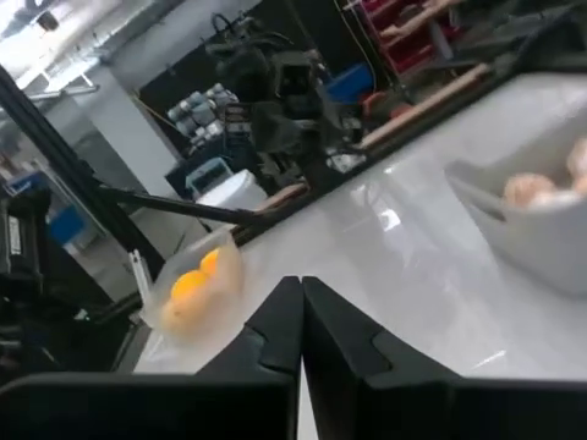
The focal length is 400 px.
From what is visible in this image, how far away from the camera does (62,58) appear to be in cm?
381.5

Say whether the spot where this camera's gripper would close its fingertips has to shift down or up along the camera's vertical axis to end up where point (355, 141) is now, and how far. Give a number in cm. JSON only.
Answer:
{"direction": "up", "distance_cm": 12.2}

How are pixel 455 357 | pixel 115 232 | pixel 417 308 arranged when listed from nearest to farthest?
pixel 455 357, pixel 417 308, pixel 115 232

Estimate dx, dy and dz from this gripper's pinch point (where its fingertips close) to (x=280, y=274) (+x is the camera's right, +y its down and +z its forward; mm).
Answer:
(-21, 57, 448)

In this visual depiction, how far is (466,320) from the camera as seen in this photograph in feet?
1.034

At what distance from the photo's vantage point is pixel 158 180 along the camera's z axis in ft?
14.104

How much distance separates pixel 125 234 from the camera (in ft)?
2.357

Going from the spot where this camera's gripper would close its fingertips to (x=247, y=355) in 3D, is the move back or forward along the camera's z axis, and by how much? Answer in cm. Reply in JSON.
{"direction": "back", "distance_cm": 4.6}

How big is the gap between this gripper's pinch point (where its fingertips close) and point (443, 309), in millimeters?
263

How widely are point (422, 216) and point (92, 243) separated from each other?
4064 mm

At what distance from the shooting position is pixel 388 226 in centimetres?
50.3

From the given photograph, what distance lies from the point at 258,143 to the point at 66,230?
4015 mm

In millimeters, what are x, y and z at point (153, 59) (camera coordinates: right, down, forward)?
(-1404, -1611, 3871)

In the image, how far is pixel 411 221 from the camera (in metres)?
0.480

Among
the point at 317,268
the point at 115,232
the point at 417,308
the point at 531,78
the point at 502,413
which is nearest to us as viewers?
the point at 502,413

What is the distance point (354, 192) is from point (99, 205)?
17.82 inches

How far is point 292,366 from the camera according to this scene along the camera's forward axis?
61 mm

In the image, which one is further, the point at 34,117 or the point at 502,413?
the point at 34,117

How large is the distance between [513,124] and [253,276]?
1.355 ft

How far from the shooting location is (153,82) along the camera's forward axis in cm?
388.3

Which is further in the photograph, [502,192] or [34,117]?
[34,117]

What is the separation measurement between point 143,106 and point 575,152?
423.3 cm

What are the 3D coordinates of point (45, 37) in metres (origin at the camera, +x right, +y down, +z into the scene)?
(-2.301, -1.702, 3.504)

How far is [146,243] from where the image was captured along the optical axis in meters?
0.739

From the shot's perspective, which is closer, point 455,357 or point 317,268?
point 455,357

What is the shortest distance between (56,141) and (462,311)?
0.675m

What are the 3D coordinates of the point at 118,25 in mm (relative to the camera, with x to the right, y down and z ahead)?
(-1707, -1898, 3725)
